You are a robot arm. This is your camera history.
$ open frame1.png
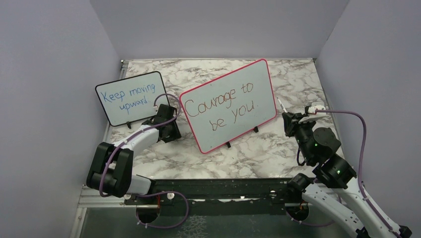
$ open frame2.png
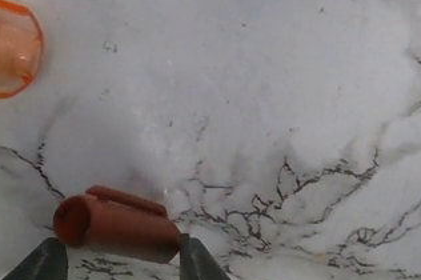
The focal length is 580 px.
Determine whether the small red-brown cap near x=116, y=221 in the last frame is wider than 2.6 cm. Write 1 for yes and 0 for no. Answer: 0
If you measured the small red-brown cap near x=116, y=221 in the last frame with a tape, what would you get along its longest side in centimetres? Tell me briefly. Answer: I'd guess 3.3 cm.
